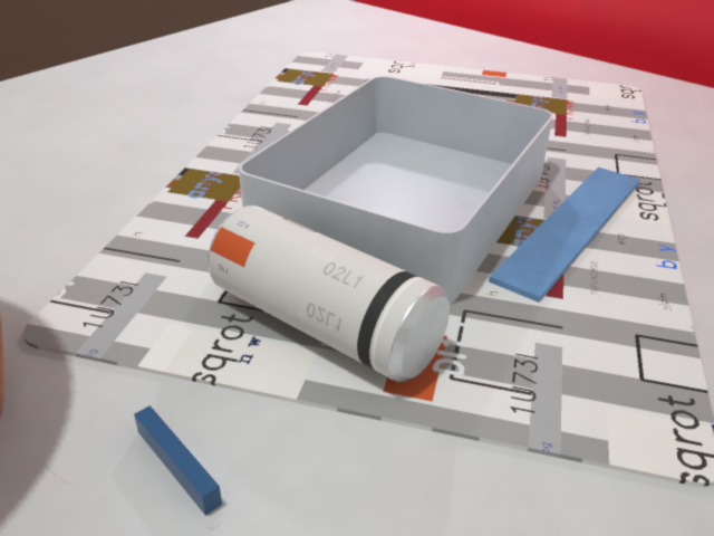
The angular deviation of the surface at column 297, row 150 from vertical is 0 deg.
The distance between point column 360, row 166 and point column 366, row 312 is 23.9 cm.
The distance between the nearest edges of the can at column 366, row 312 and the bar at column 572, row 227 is 7.2 cm.
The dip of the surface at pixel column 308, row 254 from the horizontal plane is 17 deg.
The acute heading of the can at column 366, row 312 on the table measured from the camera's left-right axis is 37 deg.
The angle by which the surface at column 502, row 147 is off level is 90 deg.
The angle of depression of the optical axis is 36 deg.
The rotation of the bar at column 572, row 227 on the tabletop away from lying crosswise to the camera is 54 deg.
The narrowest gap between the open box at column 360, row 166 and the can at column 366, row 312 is 1.2 cm.
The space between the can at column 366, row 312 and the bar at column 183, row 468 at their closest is 8.1 cm.
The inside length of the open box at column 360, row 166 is 20.0 cm.
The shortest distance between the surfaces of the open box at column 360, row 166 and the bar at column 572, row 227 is 1.1 cm.
